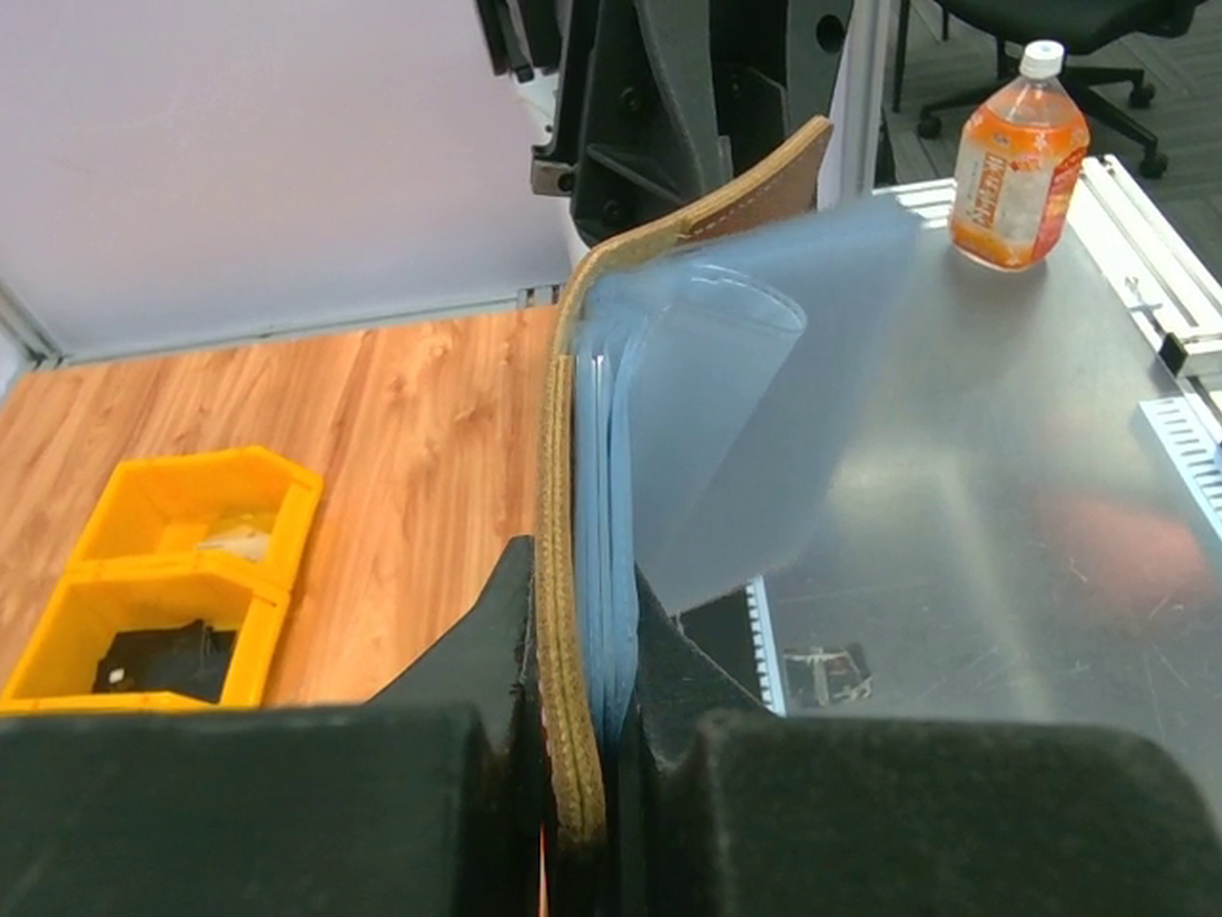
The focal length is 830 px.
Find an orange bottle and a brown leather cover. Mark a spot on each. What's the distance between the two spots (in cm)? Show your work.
Orange bottle: pixel (1028, 134), depth ~ 71.1 cm
Brown leather cover: pixel (577, 768), depth ~ 8.5 cm
Difference across the image ~ 50.0 cm
Depth difference = 71.1 - 8.5 = 62.6 cm
Distance = sqrt(difference across the image**2 + depth difference**2) = sqrt(50.0**2 + 62.6**2) = 80.1 cm
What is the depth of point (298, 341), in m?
0.94
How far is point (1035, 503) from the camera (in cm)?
64.6
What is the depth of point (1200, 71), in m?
2.46
